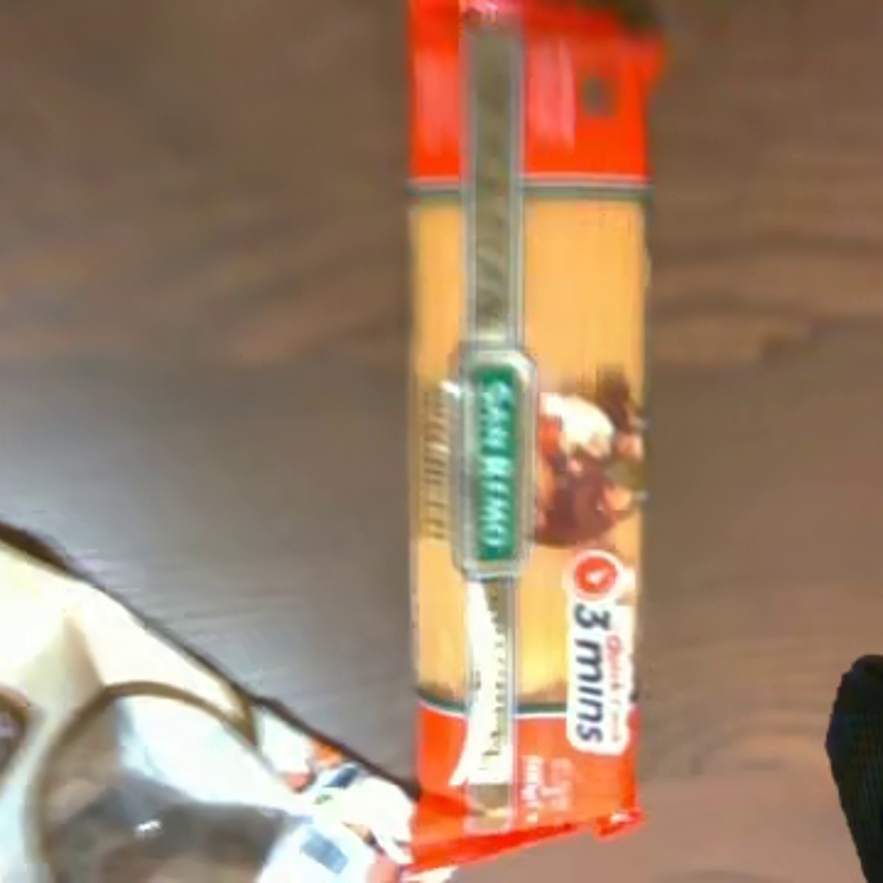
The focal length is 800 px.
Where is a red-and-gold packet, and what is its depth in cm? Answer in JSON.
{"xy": [531, 69], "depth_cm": 24.6}
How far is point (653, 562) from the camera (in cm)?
32.3
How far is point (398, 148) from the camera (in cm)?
27.8
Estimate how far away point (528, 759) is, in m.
0.29
